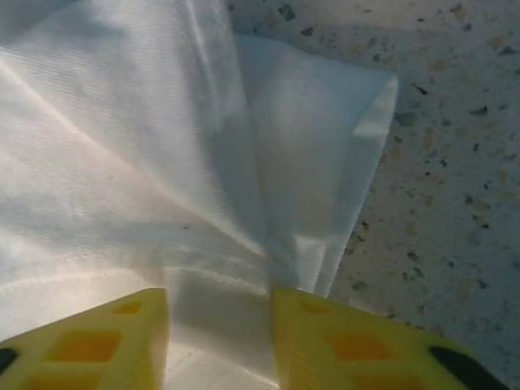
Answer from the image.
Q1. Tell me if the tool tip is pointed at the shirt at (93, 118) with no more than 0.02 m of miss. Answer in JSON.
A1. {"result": false}

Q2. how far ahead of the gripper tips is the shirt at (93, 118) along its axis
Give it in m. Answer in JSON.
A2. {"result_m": 0.020}

